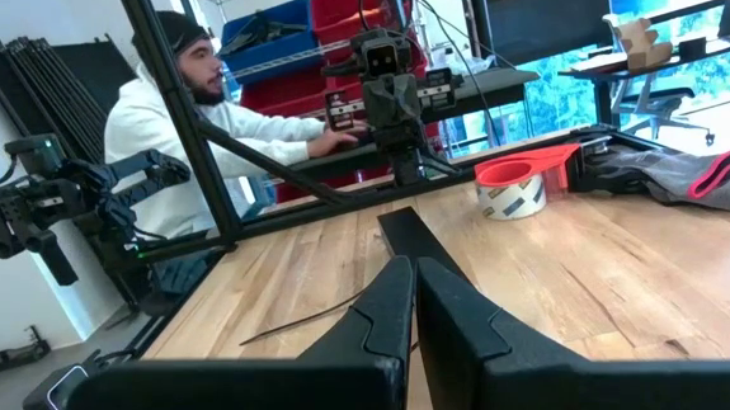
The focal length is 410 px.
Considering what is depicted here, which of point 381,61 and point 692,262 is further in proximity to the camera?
point 381,61

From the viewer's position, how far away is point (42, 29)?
239.0 cm

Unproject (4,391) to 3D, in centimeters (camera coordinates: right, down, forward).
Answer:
(-186.0, 96.4, 215.5)

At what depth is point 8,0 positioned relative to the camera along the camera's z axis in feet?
7.507

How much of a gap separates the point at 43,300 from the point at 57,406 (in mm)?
2511

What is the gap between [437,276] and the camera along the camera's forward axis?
0.090 metres

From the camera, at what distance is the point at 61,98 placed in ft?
7.755

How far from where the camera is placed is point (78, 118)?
2406mm

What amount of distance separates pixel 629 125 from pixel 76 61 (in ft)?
11.491

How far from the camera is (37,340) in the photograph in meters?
2.402

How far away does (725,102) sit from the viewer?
10.068ft

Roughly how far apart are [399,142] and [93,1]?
2770mm

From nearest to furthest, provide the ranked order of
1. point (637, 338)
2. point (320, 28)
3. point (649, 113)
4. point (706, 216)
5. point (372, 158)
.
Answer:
point (637, 338)
point (706, 216)
point (372, 158)
point (320, 28)
point (649, 113)

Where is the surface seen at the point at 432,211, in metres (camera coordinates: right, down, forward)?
(0.108, 0.010, 0.660)

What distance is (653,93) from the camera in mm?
2663

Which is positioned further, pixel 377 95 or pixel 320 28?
pixel 320 28

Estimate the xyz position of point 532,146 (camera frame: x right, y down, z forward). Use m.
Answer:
(0.325, -0.113, 0.788)

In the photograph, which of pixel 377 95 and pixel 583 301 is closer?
pixel 583 301

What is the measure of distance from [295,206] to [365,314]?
2.603 feet

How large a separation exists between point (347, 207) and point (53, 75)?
245.9 centimetres

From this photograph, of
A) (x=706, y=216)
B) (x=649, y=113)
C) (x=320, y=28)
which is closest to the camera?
(x=706, y=216)

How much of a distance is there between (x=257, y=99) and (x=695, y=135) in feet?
9.337

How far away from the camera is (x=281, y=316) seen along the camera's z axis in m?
0.489
